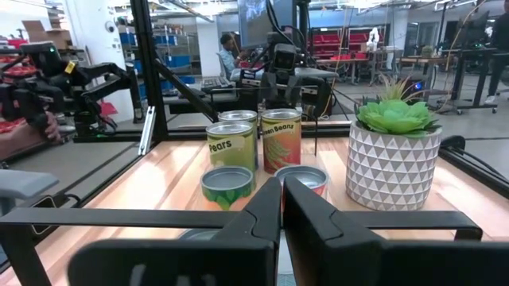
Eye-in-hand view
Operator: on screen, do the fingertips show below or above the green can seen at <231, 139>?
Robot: In the 2D image, the fingertips are below the green can seen at <231, 139>.
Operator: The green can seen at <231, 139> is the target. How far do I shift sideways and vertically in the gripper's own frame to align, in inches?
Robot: The sideways and vertical offset from the gripper's axis to the green can seen at <231, 139> is 1.9 in left and 2.5 in down.
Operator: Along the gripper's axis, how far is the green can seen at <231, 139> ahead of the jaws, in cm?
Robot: Ignoring sideways offset, the green can seen at <231, 139> is ahead of the fingertips along the tool axis by 24.2 cm.
